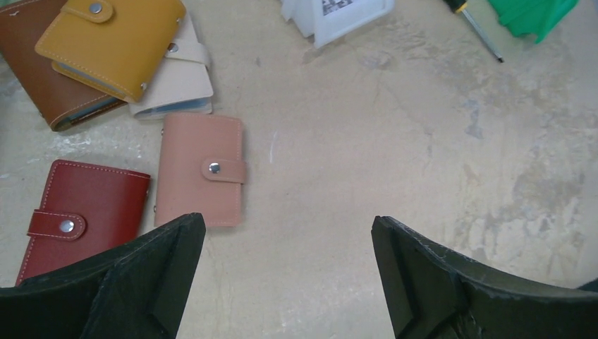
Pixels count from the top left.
Would the mustard-yellow wallet be cut away before the middle if you cropped the photo bit by bit from its right side? Return JSON.
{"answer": "no"}
If the mustard-yellow wallet were moved to the opposite side of the gripper, would it then be to the left of the gripper from the camera's view? Return JSON.
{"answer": "no"}
